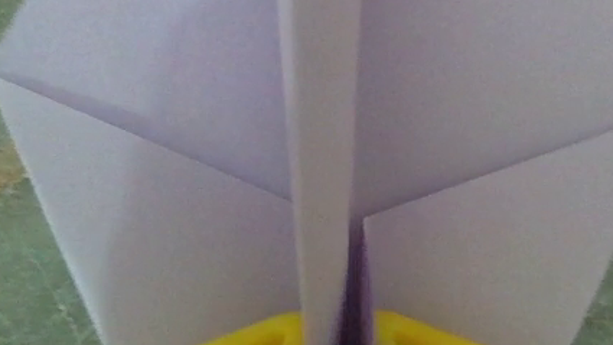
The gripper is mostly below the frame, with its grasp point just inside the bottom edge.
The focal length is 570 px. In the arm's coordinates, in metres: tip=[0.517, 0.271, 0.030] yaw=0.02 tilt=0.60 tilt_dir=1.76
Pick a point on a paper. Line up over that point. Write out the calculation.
Paper: pixel (319, 10)
Spot straight below the gripper: (341, 337)
Gap right in the image: about -0.004 m
Gap up in the image: about 0.056 m
Image right, in the arm's axes = (cos(yaw), sin(yaw)) = (cos(0.02), sin(0.02)) = (1.000, 0.020)
Image up, in the arm's axes = (-sin(yaw), cos(yaw)) = (-0.020, 1.000)
Move = gap right * image right + gap up * image up = -0.004 * (1.000, 0.020) + 0.056 * (-0.020, 1.000) = (-0.005, 0.056) m
Target = tip + move = (0.517, 0.271) + (-0.005, 0.056) = (0.512, 0.327) m
Distance to move = sqrt((-0.005)^2 + 0.056^2) = 0.056 m
Already lined up (within 0.02 m)? 0.056 >= 0.02, so no
